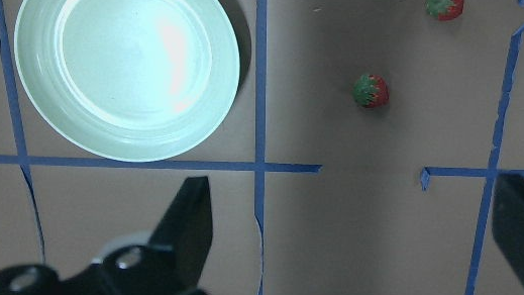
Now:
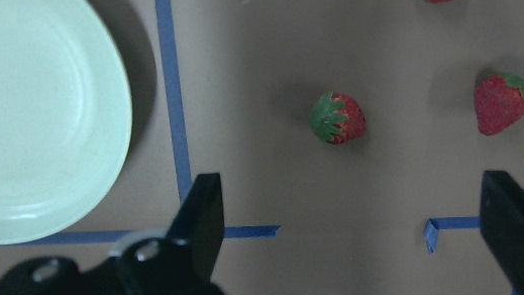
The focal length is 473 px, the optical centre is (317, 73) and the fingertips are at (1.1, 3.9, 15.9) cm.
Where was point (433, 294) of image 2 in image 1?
[423, 222]
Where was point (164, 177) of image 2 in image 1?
[246, 125]
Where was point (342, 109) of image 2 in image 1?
[375, 84]
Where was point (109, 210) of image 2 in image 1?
[209, 145]
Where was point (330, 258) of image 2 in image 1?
[354, 191]
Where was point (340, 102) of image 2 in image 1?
[374, 79]
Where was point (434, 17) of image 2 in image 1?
[440, 30]
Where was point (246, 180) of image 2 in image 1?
[302, 130]
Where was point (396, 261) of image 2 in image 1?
[399, 196]
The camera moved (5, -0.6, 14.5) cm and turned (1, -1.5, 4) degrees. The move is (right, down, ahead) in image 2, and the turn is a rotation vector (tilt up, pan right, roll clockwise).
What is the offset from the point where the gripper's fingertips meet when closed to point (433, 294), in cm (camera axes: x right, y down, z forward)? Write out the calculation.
In image 1: (423, 222)
Lens distortion: small
Without the rotation = (423, 222) rotated by (-1, 1.5, -4) degrees = (447, 224)
Shift in y = 224 - 294 = -70 px
Pixels from centre = 224 - 73 = 151 px
Depth = (focal length · move down - pixels from centre · move ahead) / shift = (473 · (-0.6) - 151 · 14.5) / (-70) = (-283.8 - 2189.5) / (-70) = -2473.3 / (-70) = 35.3 cm
Right of the camera = (x - centre x) · depth / focal length = (433 - 317) · 35.3 / 473 = 8.7 cm
Down from the camera = (y - centre y) · depth / focal length = (294 - 73) · 35.3 / 473 = 16.5 cm
Offset = (right, down, depth) - fingertips = (8.7, 16.5, 35.3) - (1.1, 3.9, 15.9) = (7.6, 12.6, 19.4) cm
Between the fingers? no
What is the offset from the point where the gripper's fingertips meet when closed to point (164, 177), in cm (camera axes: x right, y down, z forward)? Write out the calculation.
In image 1: (246, 125)
Lens distortion: small
Without the rotation = (246, 125) rotated by (-1, 1.5, -4) degrees = (263, 138)
Shift in x = 263 - 164 = 99 px
Pixels from centre = 263 - 317 = -54 px
Depth = (focal length · move right - pixels from centre · move ahead) / shift = (473 · 5 - (-54) · 14.5) / 99 = (2365 - (-783)) / 99 = 3148 / 99 = 31.8 cm
Right of the camera = (x - centre x) · depth / focal length = (164 - 317) · 31.8 / 473 = -10.3 cm
Down from the camera = (y - centre y) · depth / focal length = (177 - 73) · 31.8 / 473 = 7.0 cm
Offset = (right, down, depth) - fingertips = (-10.3, 7.0, 31.8) - (1.1, 3.9, 15.9) = (-11.4, 3.1, 15.9) cm
Between the fingers? no
